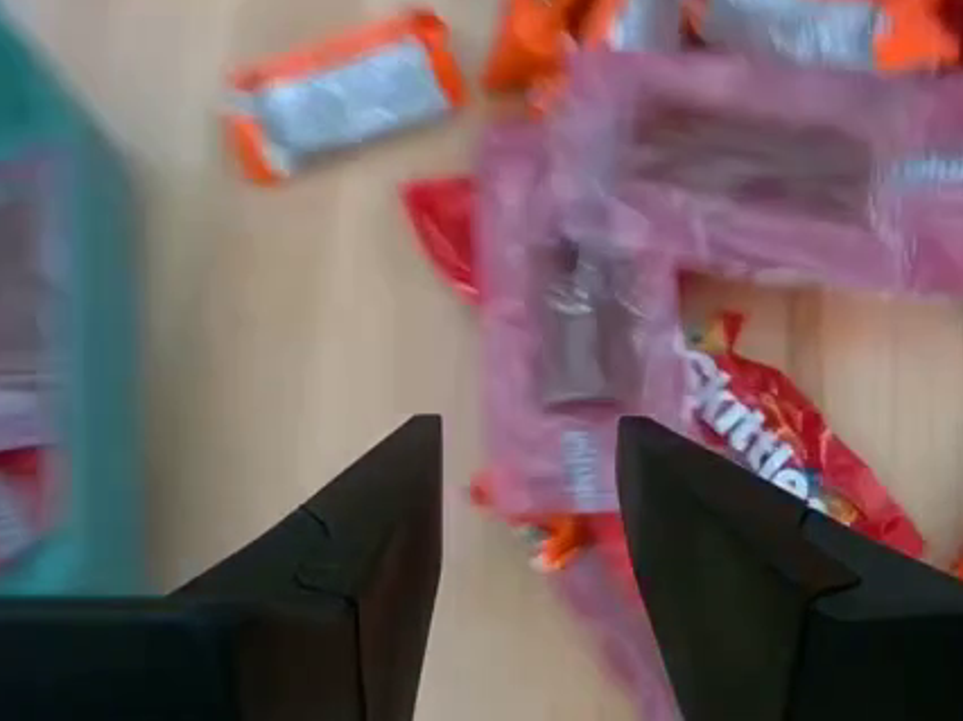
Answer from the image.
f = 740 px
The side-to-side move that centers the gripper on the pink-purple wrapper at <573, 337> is 0.015 metres to the right.
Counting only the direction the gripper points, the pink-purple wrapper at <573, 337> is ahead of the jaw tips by 0.084 metres.
